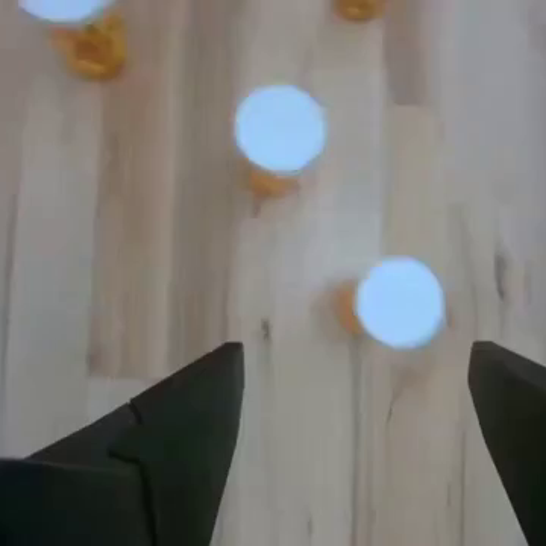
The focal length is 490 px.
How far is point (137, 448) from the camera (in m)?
0.061
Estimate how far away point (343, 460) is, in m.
0.297
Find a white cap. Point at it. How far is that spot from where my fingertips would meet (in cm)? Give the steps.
Where the fingertips would meet: at (357, 360), depth ≈ 10.9 cm
White cap: at (281, 119), depth ≈ 24.2 cm
Ahead = object depth - fingertip depth = 24.2 - 10.9 = 13.3 cm
Right of the fingertips ≈ -2.4 cm
Down from the fingertips ≈ -9.6 cm
Straight-line distance = √(ahead² + right² + down²) = √(13.3² + (-2.4)² + (-9.6)²) = 16.6 cm
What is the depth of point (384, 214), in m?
0.315
